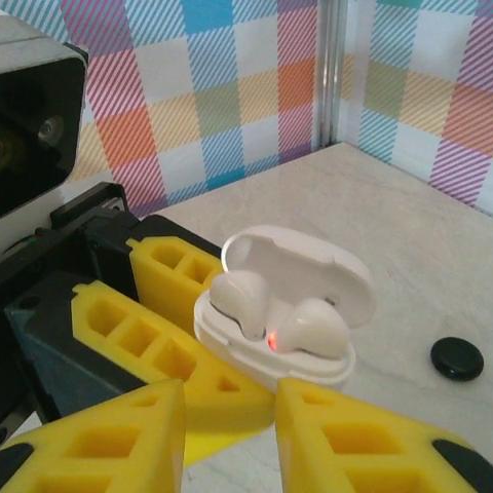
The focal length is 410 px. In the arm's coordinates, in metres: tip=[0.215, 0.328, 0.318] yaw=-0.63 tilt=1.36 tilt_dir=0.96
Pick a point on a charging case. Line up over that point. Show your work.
Charging case: pixel (302, 267)
Where the gripper would land: (232, 420)
Offset right in the picture ≈ 0.020 m
Offset up in the picture ≈ 0.030 m
Picture right, in the arm's axes = (cos(yaw), sin(yaw)) = (cos(-0.63), sin(-0.63)) = (0.808, -0.589)
Picture up, in the arm's axes = (-sin(yaw), cos(yaw)) = (0.589, 0.808)
Move = offset right × picture right + offset up × picture up = 0.020 × (0.808, -0.589) + 0.030 × (0.589, 0.808) = (0.034, 0.012) m
New position = tip + move = (0.215, 0.328) + (0.034, 0.012) = (0.249, 0.340) m
Distance to move = √(0.034² + 0.012²) = 0.036 m
Lined up already (within 0.02 m)? 0.036 ≥ 0.02, so no
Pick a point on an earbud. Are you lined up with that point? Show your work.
Earbud: pixel (238, 292)
Where the gripper would land: (232, 420)
Offset right in the picture ≈ 0.004 m
Offset up in the picture ≈ 0.022 m
Picture right, in the arm's axes = (cos(yaw), sin(yaw)) = (cos(-0.63), sin(-0.63)) = (0.808, -0.589)
Picture up, in the arm's axes = (-sin(yaw), cos(yaw)) = (0.589, 0.808)
Move = offset right × picture right + offset up × picture up = 0.004 × (0.808, -0.589) + 0.022 × (0.589, 0.808) = (0.016, 0.015) m
New position = tip + move = (0.215, 0.328) + (0.016, 0.015) = (0.231, 0.343) m
Distance to move = √(0.016² + 0.015²) = 0.022 m
Lined up (within 0.02 m)? 0.022 ≥ 0.02, so no
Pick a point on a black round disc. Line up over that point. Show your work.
Black round disc: pixel (457, 358)
Where the gripper would land: (232, 420)
Offset right in the picture ≈ 0.216 m
Offset up in the picture ≈ 0.202 m
Picture right, in the arm's axes = (cos(yaw), sin(yaw)) = (cos(-0.63), sin(-0.63)) = (0.808, -0.589)
Picture up, in the arm's axes = (-sin(yaw), cos(yaw)) = (0.589, 0.808)
Move = offset right × picture right + offset up × picture up = 0.216 × (0.808, -0.589) + 0.202 × (0.589, 0.808) = (0.294, 0.036) m
New position = tip + move = (0.215, 0.328) + (0.294, 0.036) = (0.509, 0.364) m
Distance to move = √(0.294² + 0.036²) = 0.296 m
Lined up already (within 0.02 m)? 0.296 ≥ 0.02, so no
